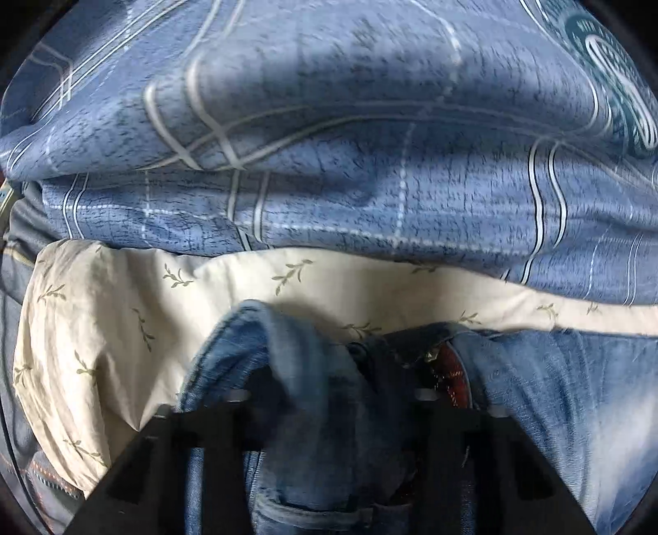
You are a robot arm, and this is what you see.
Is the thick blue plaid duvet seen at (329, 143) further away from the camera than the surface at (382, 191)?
No.
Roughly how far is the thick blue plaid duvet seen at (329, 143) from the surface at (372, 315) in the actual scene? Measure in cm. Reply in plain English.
It comes to 8.1 cm.
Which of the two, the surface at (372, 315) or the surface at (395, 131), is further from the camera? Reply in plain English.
The surface at (372, 315) lies farther out.
